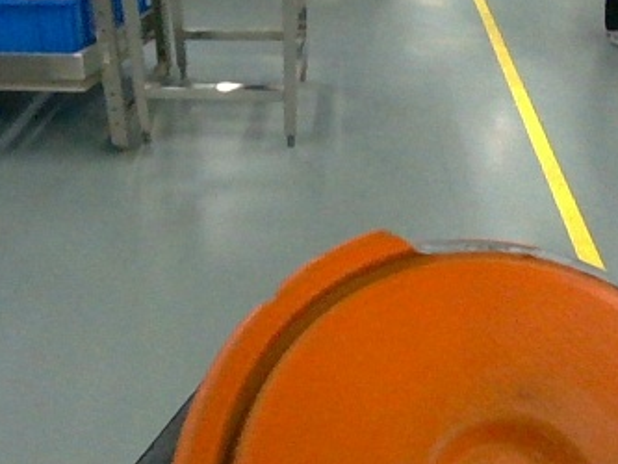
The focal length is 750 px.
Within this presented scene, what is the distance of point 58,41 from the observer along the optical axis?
6.809 feet

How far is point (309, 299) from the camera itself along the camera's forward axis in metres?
0.077

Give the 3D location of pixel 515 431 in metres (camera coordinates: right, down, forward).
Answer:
(0.020, 0.019, 0.073)

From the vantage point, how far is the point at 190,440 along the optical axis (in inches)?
2.98

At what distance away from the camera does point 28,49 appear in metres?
2.091

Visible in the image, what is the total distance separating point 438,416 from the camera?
7.4 cm

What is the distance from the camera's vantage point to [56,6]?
79.84 inches

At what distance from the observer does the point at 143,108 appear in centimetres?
236.9

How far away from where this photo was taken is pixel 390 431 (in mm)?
74

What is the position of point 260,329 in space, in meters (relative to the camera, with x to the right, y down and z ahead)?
(-0.005, 0.010, 0.077)

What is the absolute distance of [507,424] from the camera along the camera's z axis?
73 mm
